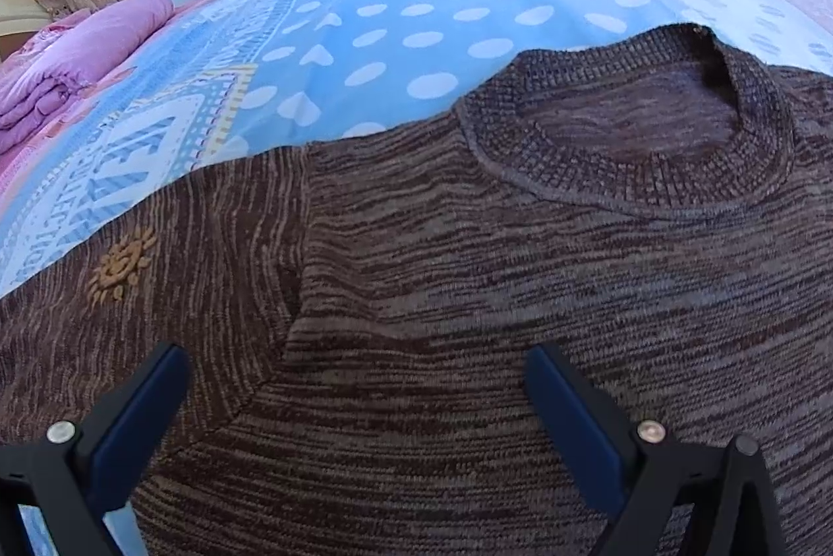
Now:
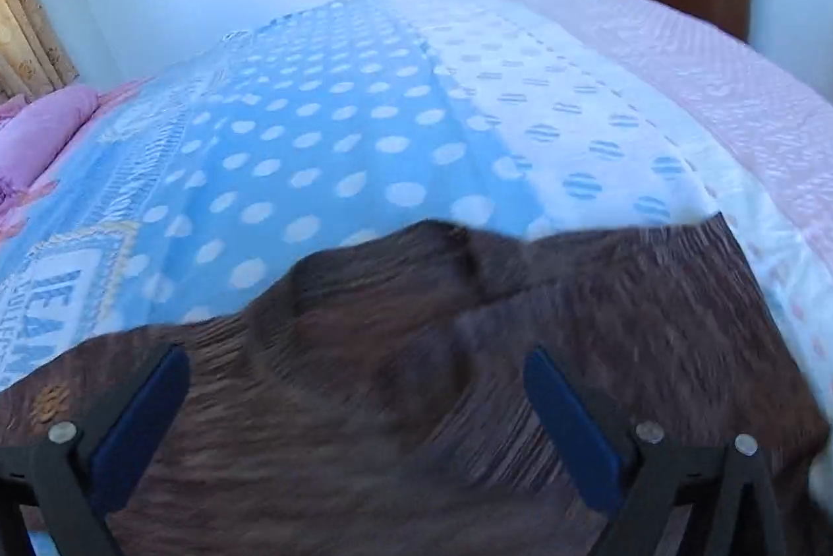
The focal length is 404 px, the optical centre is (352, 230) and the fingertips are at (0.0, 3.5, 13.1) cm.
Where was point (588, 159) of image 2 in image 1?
[759, 27]
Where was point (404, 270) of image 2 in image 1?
[645, 73]
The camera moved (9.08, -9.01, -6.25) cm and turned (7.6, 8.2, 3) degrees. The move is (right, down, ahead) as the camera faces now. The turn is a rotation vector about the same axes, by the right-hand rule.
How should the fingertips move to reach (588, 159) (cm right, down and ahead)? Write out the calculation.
In image 1: (759, 27)
Lens distortion: too large to triangulate
Depth by eye ~ 28.1 cm
Right of the camera ~ 19.0 cm
Down from the camera ~ -5.7 cm
From the fingertips = (right, down, depth) - fingertips = (19.0, -5.7, 28.1) - (0.0, 3.5, 13.1) = (19.0, -9.2, 15.0) cm
Between the fingers? no
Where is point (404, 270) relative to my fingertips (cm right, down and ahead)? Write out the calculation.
In image 1: (645, 73)
Lens distortion: too large to triangulate
Depth by eye ~ 25.0 cm
Right of the camera = (x - centre x) * depth / focal length = (404 - 352) * 25.0 / 404 = 3.2 cm
Down from the camera = (y - centre y) * depth / focal length = (270 - 230) * 25.0 / 404 = 2.5 cm
From the fingertips = (right, down, depth) - fingertips = (3.2, 2.5, 25.0) - (0.0, 3.5, 13.1) = (3.2, -1.0, 11.9) cm
Between the fingers? no
